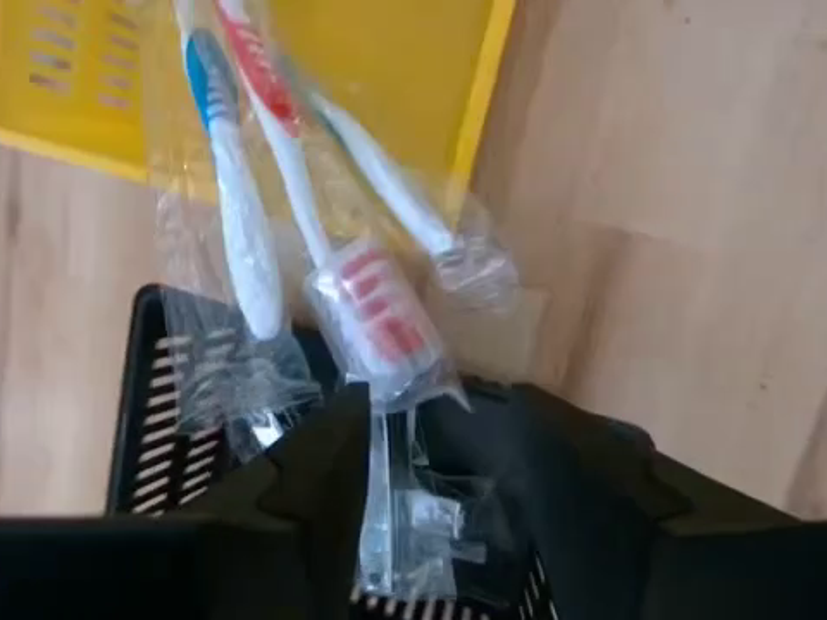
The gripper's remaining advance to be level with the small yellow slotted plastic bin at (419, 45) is 11.1 cm.
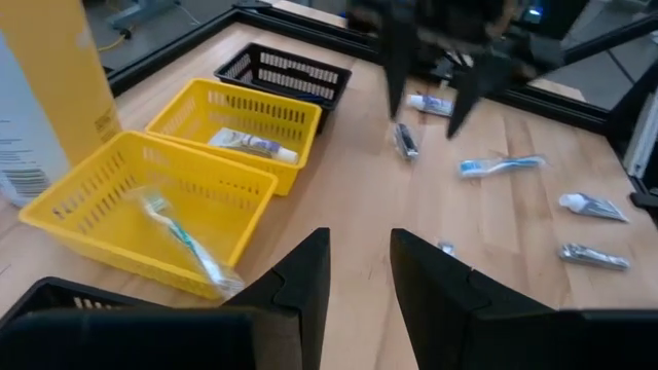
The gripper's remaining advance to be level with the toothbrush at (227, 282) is 8.1 cm.
